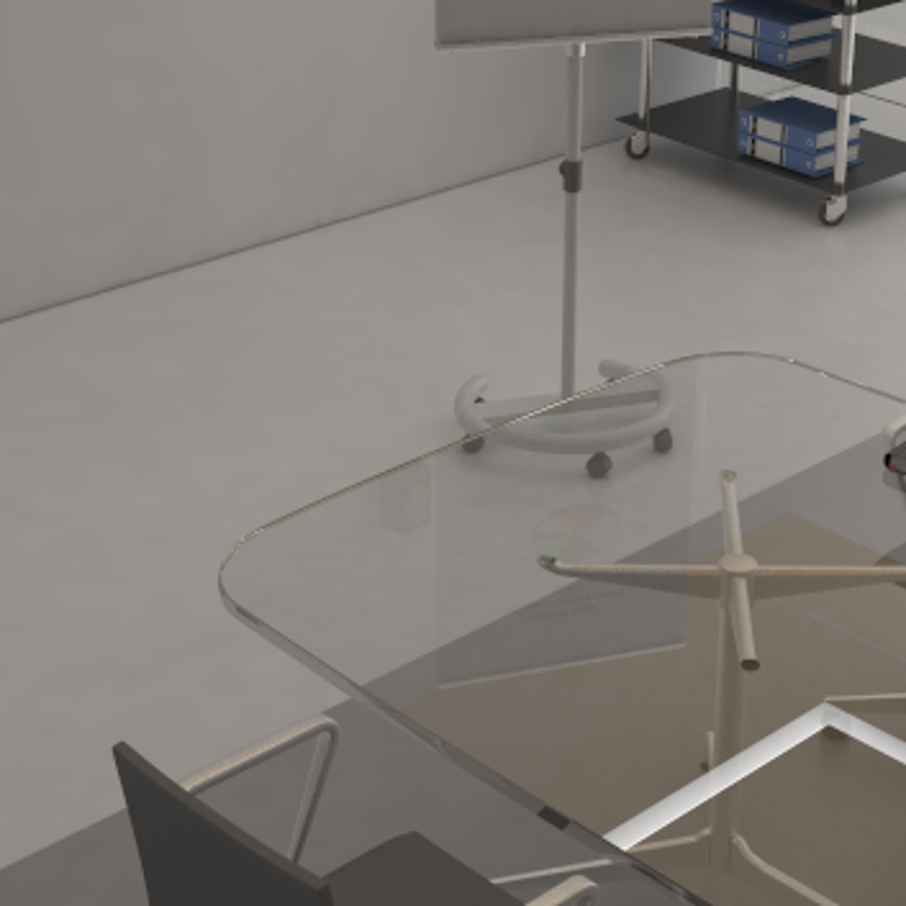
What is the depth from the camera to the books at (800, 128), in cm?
730.2
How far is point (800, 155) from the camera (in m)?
7.287
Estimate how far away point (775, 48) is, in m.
7.274
